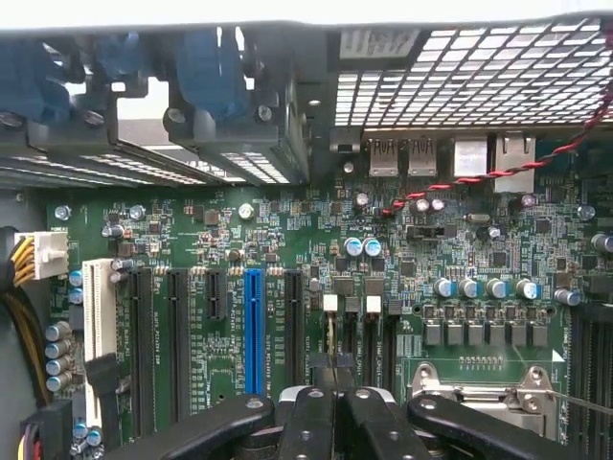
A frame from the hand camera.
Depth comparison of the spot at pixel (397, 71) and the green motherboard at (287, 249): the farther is the green motherboard at (287, 249).
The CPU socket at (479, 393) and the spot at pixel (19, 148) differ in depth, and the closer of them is the spot at pixel (19, 148).
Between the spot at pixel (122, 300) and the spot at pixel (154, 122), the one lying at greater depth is the spot at pixel (122, 300).
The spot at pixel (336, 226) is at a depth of 195 mm.
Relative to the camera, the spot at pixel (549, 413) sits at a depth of 189 mm.
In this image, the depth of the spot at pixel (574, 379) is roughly 189 mm.
